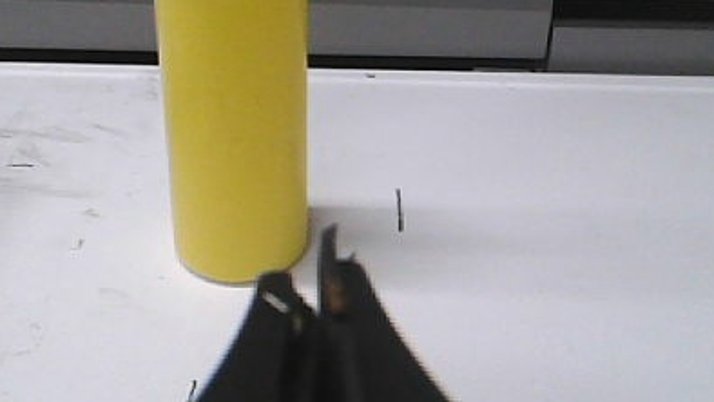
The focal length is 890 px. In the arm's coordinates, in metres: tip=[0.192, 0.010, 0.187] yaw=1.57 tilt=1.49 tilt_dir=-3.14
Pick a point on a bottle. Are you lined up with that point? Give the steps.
Bottle: pixel (234, 91)
Spot straight below the gripper: below the image
Gap right in the image ≈ -0.032 m
Gap up in the image ≈ 0.229 m
Image right, in the arm's axes = (cos(yaw), sin(yaw)) = (cos(1.57), sin(1.57)) = (0.001, 1.000)
Image up, in the arm's axes = (-sin(yaw), cos(yaw)) = (-1.000, 0.001)
Move = gap right * image right + gap up * image up = -0.032 * (0.001, 1.000) + 0.229 * (-1.000, 0.001) = (-0.229, -0.032) m
Goal = tip + move = (0.192, 0.010) + (-0.229, -0.032) = (-0.037, -0.022) m
Length of the move = sqrt((-0.229)^2 + (-0.032)^2) = 0.231 m
Lined up (within 0.02 m)? 0.231 >= 0.02, so no
